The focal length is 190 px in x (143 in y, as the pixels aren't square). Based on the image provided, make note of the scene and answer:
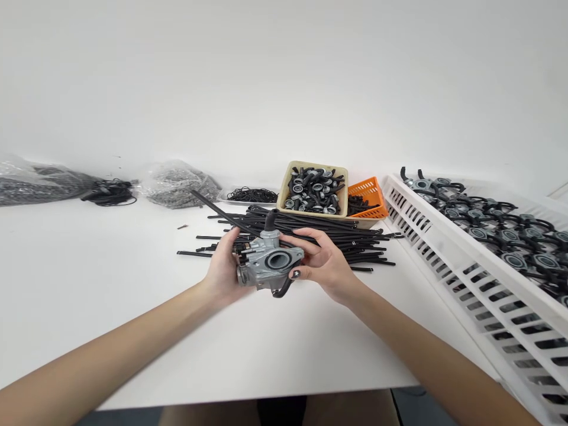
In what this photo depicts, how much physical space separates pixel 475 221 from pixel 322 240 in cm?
40.2

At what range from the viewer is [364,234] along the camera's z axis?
0.37 m

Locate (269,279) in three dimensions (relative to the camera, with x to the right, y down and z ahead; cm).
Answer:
(-1.5, 9.8, 21.2)

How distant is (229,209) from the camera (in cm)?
48.7

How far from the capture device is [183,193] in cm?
43.7

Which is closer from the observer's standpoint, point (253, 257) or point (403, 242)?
point (253, 257)

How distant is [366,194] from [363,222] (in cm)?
12.9

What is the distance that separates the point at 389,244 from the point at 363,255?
0.09m

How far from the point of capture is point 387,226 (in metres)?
0.45

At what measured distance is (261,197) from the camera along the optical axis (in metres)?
0.51

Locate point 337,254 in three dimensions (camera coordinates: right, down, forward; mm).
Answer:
(70, 72, 237)

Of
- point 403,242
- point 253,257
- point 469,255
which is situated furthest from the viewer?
point 403,242

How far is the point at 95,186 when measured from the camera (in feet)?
1.75

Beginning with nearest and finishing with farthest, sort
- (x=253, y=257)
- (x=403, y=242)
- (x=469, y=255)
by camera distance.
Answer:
(x=253, y=257) < (x=469, y=255) < (x=403, y=242)

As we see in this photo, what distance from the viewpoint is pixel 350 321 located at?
0.857 ft

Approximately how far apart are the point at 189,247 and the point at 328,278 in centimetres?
27.7

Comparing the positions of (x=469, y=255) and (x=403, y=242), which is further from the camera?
(x=403, y=242)

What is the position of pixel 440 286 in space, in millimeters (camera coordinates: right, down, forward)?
(279, 175, 299)

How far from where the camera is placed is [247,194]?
20.02 inches

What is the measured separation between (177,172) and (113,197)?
177mm

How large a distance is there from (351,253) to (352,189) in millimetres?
237

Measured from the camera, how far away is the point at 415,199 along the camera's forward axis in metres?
0.35
